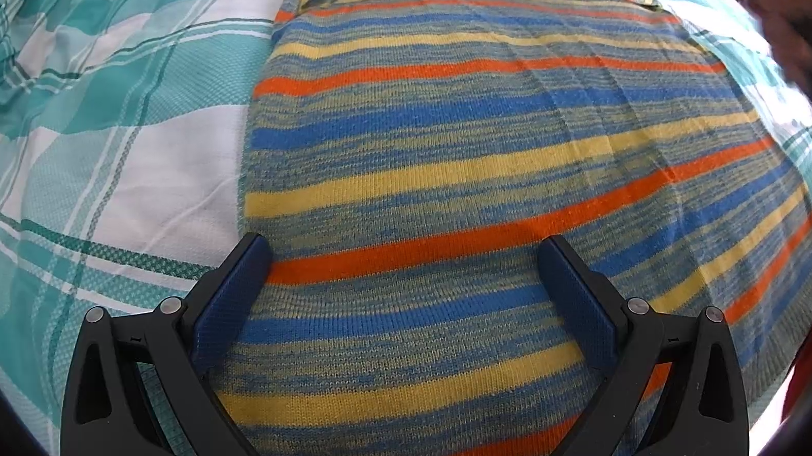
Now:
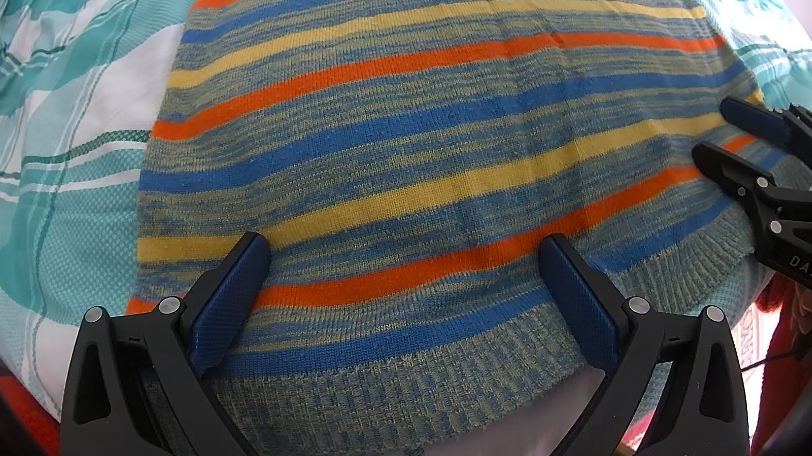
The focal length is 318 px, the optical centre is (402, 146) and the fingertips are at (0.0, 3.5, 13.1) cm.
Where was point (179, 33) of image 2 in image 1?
[242, 120]
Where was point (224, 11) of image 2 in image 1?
[306, 103]
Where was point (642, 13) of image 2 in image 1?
[717, 128]
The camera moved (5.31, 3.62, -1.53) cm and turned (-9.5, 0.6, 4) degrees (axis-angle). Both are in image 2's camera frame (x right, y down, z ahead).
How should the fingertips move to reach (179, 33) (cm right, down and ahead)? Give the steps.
Same point in image 1: (242, 120)
Lens distortion: too large to triangulate
Depth by eye ~ 14.1 cm
Right of the camera ~ -12.9 cm
Down from the camera ~ -6.6 cm
Offset = (right, down, depth) - fingertips = (-12.9, -6.6, 14.1) - (0.0, 3.5, 13.1) = (-12.9, -10.1, 1.0) cm
Between the fingers? no
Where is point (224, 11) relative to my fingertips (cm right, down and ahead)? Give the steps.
Same point in image 1: (306, 103)
Lens distortion: too large to triangulate
Depth by eye ~ 14.2 cm
Right of the camera ~ -9.7 cm
Down from the camera ~ -7.4 cm
Offset = (right, down, depth) - fingertips = (-9.7, -7.4, 14.2) - (0.0, 3.5, 13.1) = (-9.7, -10.9, 1.1) cm
Between the fingers? no
